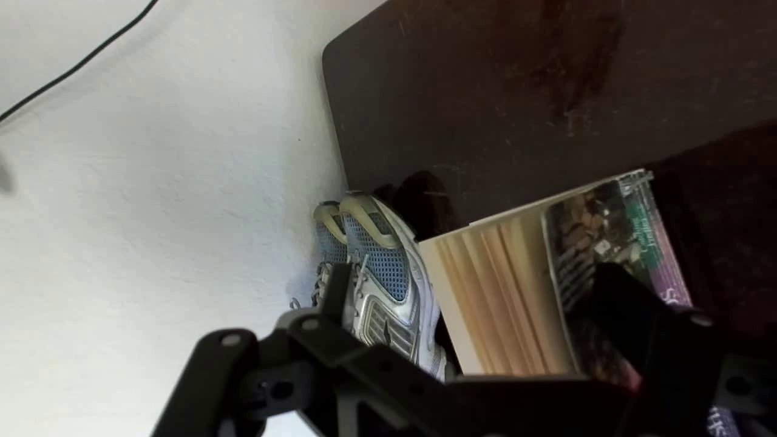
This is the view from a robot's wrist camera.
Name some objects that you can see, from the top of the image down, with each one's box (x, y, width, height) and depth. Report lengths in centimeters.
1. blue silver sneaker: [339, 194, 108, 187]; 44.5 cm
2. blue silver sneaker: [290, 202, 57, 107]; 54.4 cm

